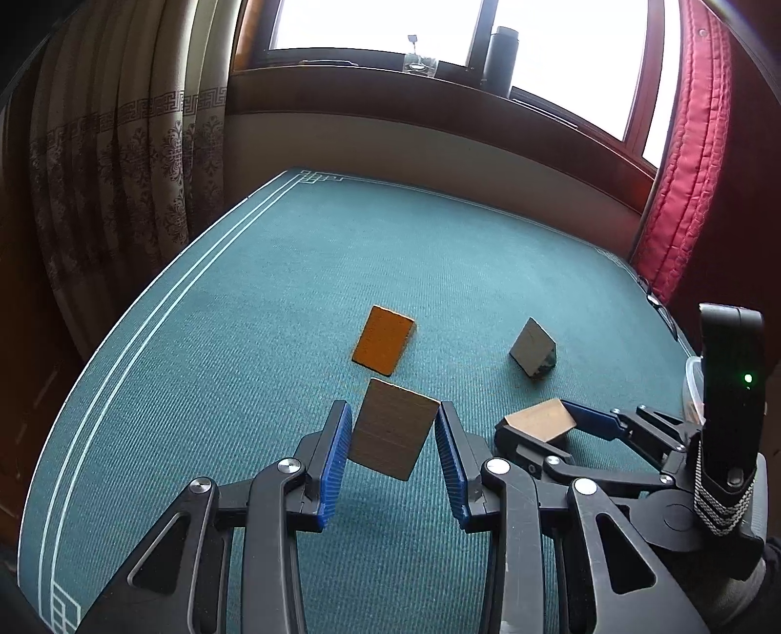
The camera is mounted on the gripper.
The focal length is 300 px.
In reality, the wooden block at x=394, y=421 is 2.9cm wide.
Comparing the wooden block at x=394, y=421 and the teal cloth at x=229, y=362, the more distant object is the teal cloth.
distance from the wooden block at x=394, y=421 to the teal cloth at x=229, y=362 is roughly 12.9cm
